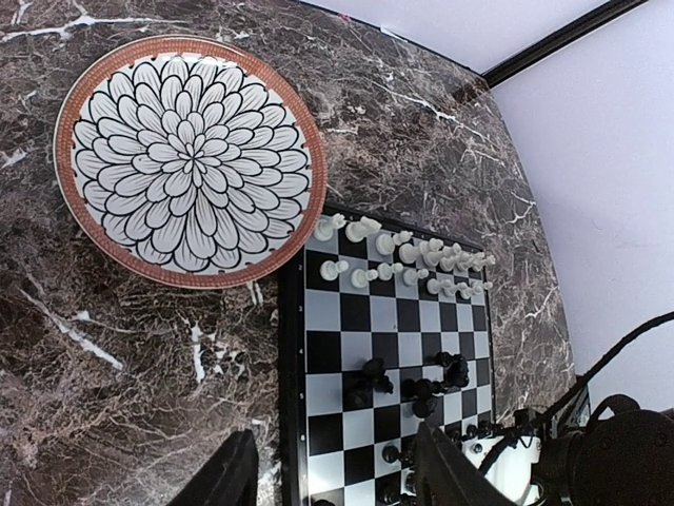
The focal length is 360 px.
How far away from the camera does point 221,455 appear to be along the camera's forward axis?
7.5 cm

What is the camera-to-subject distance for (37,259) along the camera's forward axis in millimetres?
181

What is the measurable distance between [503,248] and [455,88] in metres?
0.295

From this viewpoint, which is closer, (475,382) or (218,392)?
(218,392)

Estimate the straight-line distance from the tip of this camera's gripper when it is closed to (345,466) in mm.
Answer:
196

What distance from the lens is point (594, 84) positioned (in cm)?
56.0

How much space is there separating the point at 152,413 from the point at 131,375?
0.028m

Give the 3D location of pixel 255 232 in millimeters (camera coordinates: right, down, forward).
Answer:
(-53, -16, 264)

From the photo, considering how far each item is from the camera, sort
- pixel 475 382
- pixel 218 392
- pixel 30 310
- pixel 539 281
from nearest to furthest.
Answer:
pixel 30 310 → pixel 218 392 → pixel 475 382 → pixel 539 281

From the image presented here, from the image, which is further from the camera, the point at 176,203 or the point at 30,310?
the point at 176,203

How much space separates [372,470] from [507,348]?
0.290 metres

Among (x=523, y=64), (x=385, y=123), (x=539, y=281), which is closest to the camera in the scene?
(x=385, y=123)

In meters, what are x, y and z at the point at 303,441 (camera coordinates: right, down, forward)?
(-0.017, 0.135, 0.239)

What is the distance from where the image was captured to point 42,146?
0.640ft

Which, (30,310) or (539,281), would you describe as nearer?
(30,310)

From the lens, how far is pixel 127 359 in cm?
20.3

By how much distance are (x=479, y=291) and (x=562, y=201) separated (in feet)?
1.465

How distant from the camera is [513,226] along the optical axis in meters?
0.554

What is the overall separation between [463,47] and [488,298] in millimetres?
516

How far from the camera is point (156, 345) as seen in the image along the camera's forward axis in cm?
21.6

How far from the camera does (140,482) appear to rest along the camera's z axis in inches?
7.16

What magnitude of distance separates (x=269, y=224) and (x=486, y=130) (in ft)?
1.666

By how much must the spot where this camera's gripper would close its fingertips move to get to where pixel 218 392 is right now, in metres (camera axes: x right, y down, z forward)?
(-0.078, 0.042, 0.139)

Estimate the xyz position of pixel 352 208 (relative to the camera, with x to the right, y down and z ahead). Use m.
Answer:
(0.023, -0.044, 0.346)

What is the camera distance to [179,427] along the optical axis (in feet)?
0.685

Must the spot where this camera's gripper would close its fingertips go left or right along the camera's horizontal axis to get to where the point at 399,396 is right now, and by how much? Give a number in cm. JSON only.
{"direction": "right", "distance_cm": 6.1}

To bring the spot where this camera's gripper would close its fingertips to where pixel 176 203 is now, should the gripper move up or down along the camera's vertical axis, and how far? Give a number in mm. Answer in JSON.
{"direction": "up", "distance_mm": 89}
